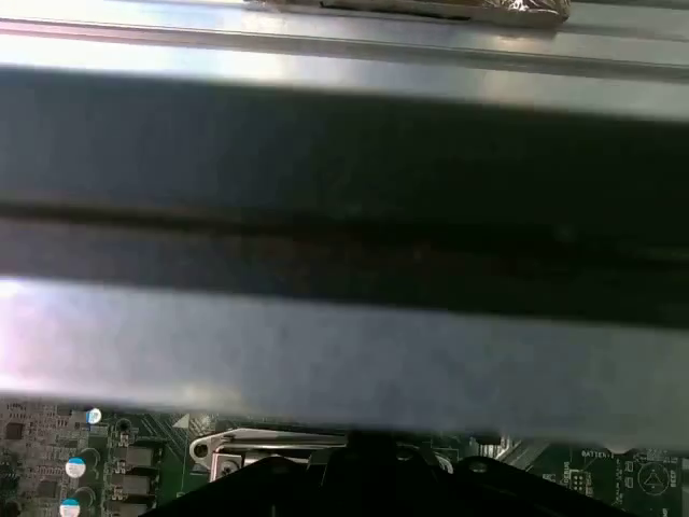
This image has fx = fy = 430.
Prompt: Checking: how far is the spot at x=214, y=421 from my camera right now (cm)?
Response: Around 16.9 cm

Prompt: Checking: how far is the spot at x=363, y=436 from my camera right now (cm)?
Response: Around 12.6 cm

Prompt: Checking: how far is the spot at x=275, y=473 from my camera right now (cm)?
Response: Around 10.4 cm

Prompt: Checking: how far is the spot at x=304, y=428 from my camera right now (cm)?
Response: Around 16.9 cm

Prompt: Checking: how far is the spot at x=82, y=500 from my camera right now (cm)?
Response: Around 16.5 cm

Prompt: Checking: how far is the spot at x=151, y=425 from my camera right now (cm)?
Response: Around 16.9 cm

